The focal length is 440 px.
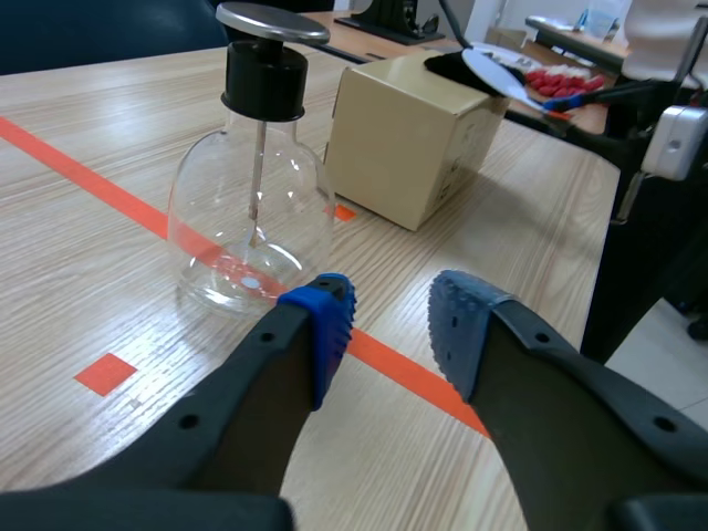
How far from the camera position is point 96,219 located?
29.9 centimetres

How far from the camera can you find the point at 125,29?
22.25 inches

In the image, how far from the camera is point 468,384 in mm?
108

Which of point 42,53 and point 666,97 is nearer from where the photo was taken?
point 666,97

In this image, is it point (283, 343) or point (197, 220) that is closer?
point (283, 343)

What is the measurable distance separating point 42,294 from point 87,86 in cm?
32.1

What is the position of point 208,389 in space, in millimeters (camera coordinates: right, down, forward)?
(-25, 19, 73)

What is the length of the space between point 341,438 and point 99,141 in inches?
13.28

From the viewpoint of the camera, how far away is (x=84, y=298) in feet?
0.805

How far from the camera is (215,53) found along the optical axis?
0.627 metres

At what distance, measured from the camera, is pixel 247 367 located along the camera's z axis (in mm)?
78

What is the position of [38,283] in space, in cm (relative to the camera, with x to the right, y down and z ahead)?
(-18.3, 0.5, 24.6)

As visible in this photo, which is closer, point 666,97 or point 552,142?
point 666,97

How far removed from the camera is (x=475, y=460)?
0.711 ft

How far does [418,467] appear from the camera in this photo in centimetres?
20.8

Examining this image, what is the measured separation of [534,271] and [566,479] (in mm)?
304

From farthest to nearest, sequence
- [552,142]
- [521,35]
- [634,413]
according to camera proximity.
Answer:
[521,35] → [552,142] → [634,413]

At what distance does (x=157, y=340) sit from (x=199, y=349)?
23 millimetres

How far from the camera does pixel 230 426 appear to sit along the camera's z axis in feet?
0.215

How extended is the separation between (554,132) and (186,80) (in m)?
0.516

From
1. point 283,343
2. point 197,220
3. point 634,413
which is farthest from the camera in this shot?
point 197,220

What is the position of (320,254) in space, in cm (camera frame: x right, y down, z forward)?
(-2.2, -1.1, 25.4)

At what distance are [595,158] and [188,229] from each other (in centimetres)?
57.6
